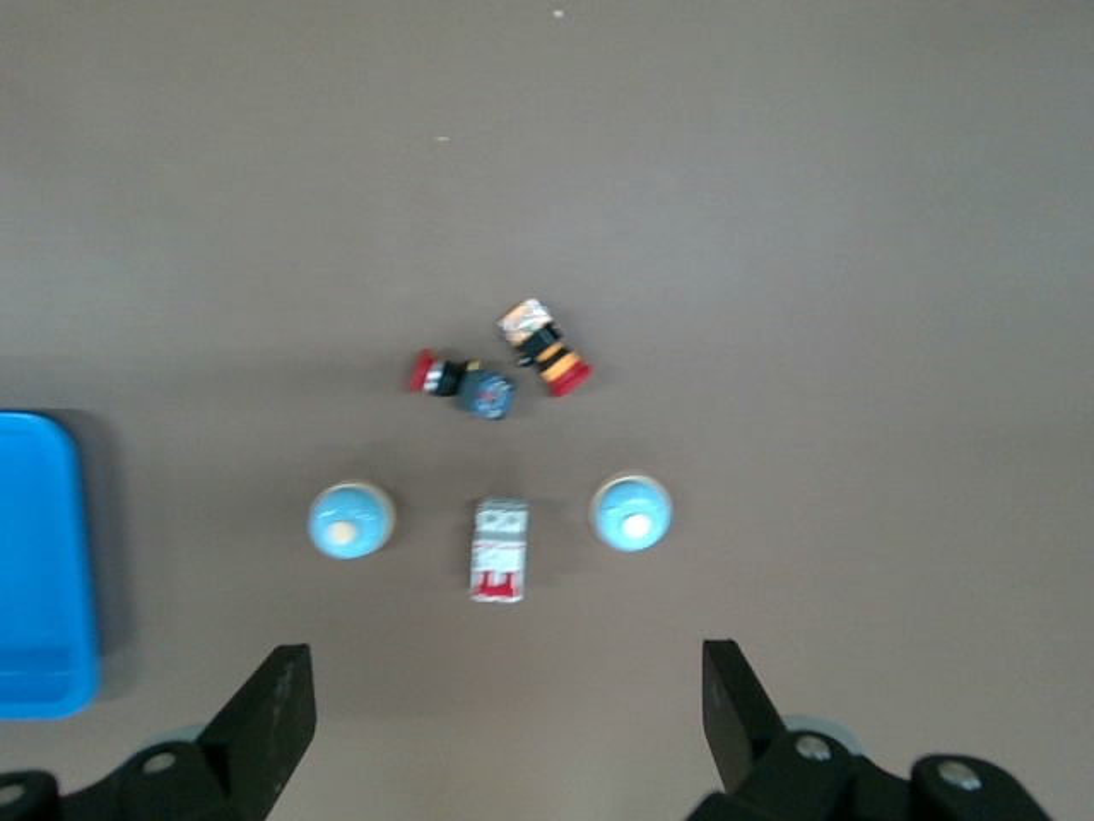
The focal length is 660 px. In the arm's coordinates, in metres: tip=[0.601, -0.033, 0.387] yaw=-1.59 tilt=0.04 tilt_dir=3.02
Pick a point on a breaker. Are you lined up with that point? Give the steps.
Breaker: at (499, 549)
Where the gripper would land: (535, 411)
Gap right in the picture ≈ -0.028 m
Gap up in the picture ≈ -0.097 m
Picture right, in the arm's axes = (cos(yaw), sin(yaw)) = (cos(-1.59), sin(-1.59)) = (-0.019, -1.000)
Picture up, in the arm's axes = (-sin(yaw), cos(yaw)) = (1.000, -0.019)
Move = gap right · picture right + gap up · picture up = -0.028 · (-0.019, -1.000) + (-0.097) · (1.000, -0.019) = (-0.096, 0.030) m
Goal = tip + move = (0.601, -0.033) + (-0.096, 0.030) = (0.505, -0.003) m
Length of the move = √((-0.096)² + 0.030²) = 0.101 m
Lined up (within 0.02 m)? 0.101 ≥ 0.02, so no
